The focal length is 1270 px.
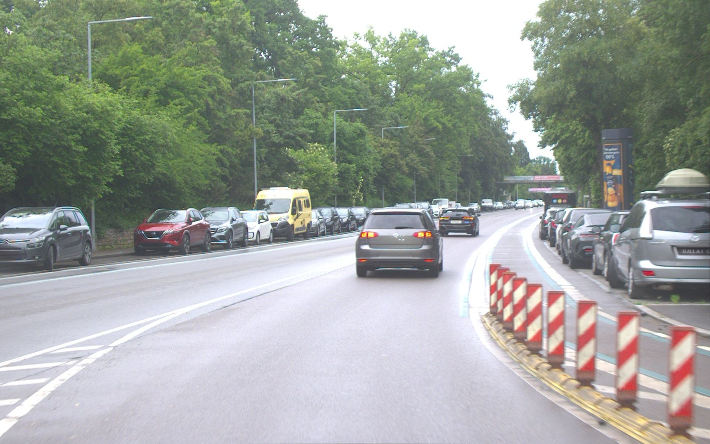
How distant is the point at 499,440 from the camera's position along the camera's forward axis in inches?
316

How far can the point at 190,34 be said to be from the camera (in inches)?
2679

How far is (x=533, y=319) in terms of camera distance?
492 inches

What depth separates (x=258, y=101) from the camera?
68.0 metres

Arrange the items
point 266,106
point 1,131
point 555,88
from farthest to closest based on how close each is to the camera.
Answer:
point 266,106
point 555,88
point 1,131

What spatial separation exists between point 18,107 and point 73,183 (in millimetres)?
5802

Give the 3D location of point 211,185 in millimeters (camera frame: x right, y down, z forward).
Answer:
(-6599, -1494, 59265)

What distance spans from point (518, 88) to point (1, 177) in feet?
113

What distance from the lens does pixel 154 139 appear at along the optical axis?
155 ft

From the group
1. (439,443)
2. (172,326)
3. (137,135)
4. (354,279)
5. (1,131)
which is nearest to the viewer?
(439,443)

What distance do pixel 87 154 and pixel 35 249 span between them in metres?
7.96

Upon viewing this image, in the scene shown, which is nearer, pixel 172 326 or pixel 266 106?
pixel 172 326

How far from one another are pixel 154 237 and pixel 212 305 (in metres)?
25.1

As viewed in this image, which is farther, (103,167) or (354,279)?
(103,167)

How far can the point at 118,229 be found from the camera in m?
47.7

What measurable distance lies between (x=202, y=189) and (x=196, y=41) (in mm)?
11945

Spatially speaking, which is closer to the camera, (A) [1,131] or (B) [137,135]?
(A) [1,131]

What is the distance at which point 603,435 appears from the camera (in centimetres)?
814

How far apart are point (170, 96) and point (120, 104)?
52.6ft

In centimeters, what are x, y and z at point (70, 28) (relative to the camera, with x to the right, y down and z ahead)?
(-1132, -754, 5081)

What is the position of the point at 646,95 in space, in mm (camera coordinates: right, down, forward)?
(15610, -6412, 67248)

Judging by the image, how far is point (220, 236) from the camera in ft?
155

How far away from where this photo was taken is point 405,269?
82.6ft
